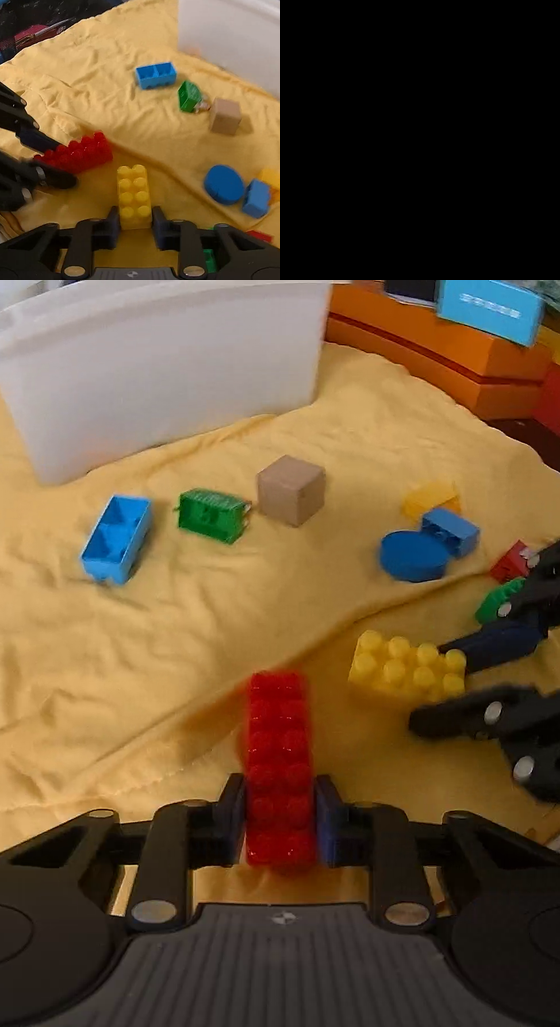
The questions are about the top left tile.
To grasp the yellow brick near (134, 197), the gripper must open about 2cm.
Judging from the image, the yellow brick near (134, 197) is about 5cm long.
